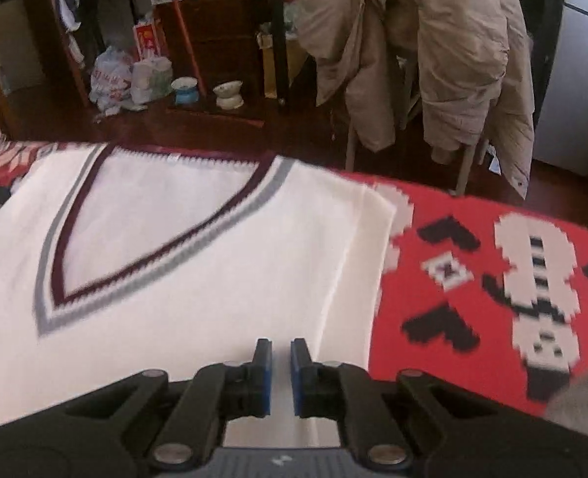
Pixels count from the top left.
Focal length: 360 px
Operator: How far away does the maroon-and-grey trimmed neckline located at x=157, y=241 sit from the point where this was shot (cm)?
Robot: 23.6 cm
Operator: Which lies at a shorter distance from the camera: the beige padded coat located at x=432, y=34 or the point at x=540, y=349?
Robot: The point at x=540, y=349
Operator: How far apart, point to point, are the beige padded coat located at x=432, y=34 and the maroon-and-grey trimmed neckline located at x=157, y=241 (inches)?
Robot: 25.2 in
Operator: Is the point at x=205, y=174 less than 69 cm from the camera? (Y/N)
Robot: Y
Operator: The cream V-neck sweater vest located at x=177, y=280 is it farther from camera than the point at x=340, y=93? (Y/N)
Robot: N
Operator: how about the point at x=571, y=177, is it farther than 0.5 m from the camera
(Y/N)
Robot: Y
